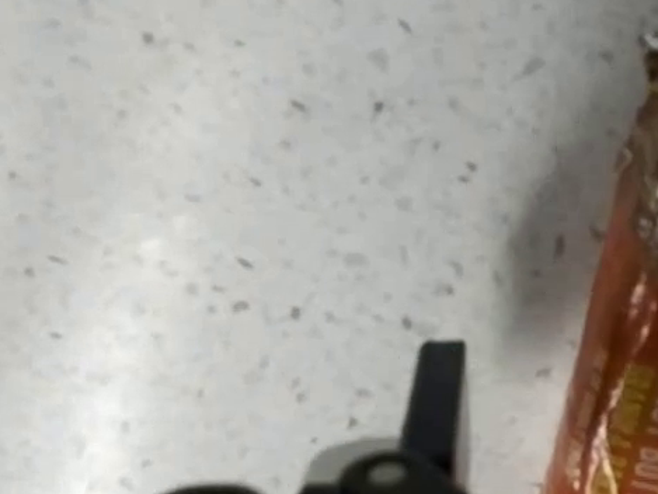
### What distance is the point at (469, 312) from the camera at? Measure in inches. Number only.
6.9

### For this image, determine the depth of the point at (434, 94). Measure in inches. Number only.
6.5

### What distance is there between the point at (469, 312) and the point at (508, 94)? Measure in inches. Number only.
1.5

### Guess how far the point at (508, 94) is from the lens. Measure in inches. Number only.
6.3

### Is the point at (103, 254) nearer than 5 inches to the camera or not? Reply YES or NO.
NO

